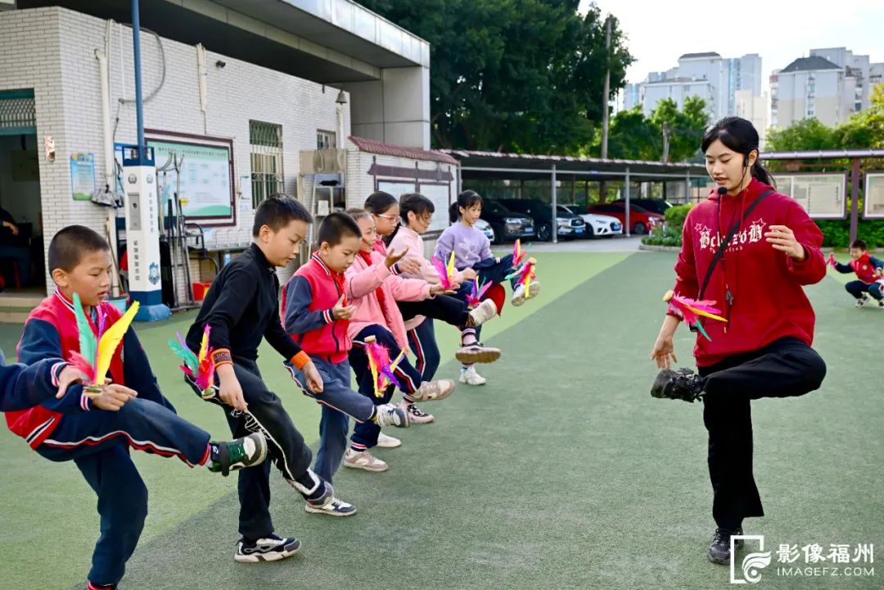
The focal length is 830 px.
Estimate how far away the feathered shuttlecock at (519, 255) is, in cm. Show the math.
Endpoints: (519, 239), (517, 266)
True span ~ 22.9 cm
Span in pixels = sqrt((519 - 517)**2 + (266 - 239)**2) = 27 px
Depth = focal length * true span / span in pixels = 830 * 22.9 / 27 = 704.0 cm
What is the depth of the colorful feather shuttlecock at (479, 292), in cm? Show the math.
Endpoints: (478, 277), (469, 305)
True span ~ 23.1 cm
Span in pixels = sqrt((478 - 469)**2 + (305 - 277)**2) = 29 px
Depth = focal length * true span / span in pixels = 830 * 23.1 / 29 = 661.1 cm
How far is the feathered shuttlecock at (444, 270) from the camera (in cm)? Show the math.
Endpoints: (450, 253), (452, 289)
True span ~ 24.9 cm
Span in pixels = sqrt((452 - 450)**2 + (289 - 253)**2) = 36 px
Depth = focal length * true span / span in pixels = 830 * 24.9 / 36 = 574.1 cm
